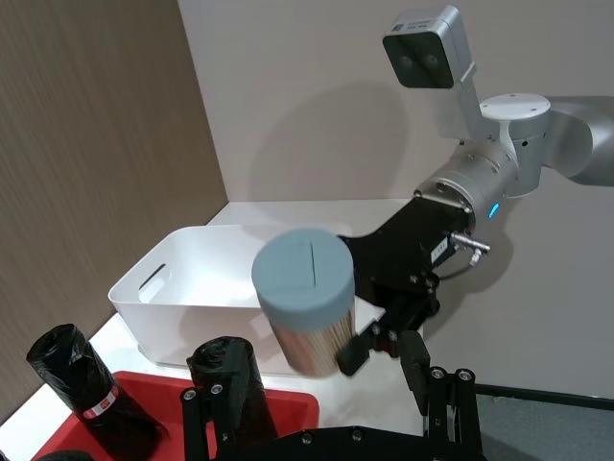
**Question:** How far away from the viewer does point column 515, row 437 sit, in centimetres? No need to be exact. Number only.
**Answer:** 101

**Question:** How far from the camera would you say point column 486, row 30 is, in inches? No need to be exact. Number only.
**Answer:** 27

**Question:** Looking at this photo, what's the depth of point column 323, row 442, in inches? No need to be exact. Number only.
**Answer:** 5

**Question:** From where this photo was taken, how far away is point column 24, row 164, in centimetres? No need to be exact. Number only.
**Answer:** 48

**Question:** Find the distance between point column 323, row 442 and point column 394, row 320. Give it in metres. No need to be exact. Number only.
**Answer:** 0.10

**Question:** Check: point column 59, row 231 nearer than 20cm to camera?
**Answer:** No

